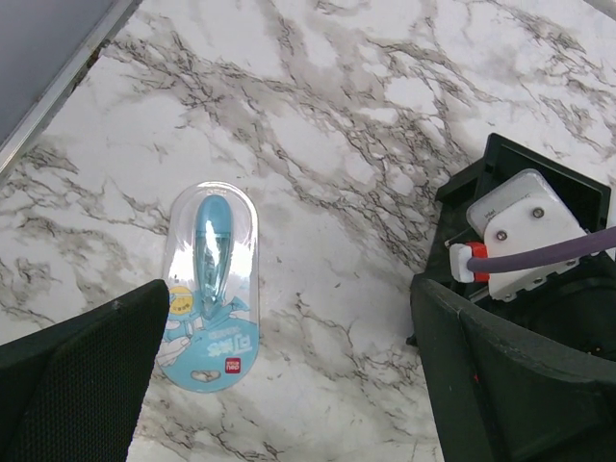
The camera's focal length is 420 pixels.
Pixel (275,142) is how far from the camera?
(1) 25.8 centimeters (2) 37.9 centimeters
(2) 37.9 centimeters

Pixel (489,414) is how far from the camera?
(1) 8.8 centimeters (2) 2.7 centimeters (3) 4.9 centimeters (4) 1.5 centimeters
(1) 8.8 centimeters

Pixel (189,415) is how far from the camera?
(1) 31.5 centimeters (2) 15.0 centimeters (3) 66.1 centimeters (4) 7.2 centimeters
(1) 31.5 centimeters

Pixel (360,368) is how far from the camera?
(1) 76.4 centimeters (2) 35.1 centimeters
(2) 35.1 centimeters

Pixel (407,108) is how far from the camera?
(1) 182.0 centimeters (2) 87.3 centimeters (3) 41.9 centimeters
(3) 41.9 centimeters

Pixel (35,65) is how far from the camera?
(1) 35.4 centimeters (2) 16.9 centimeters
(1) 35.4 centimeters

